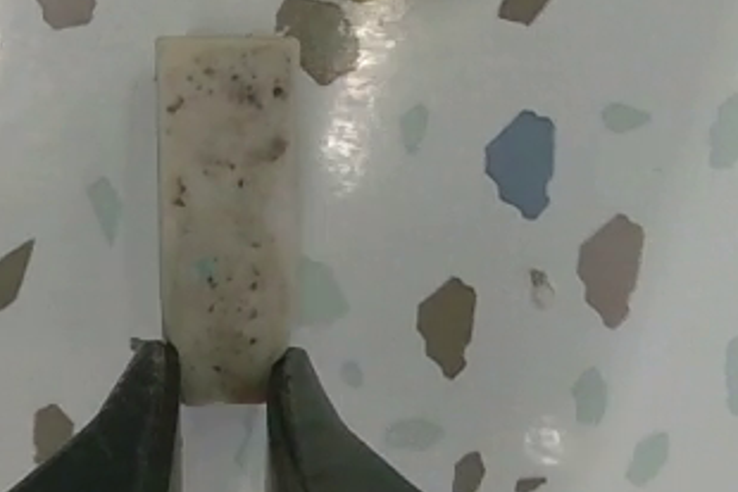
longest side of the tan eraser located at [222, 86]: 5.1 cm.
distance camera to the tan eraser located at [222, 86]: 13.3 cm.
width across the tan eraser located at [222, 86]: 1.9 cm.
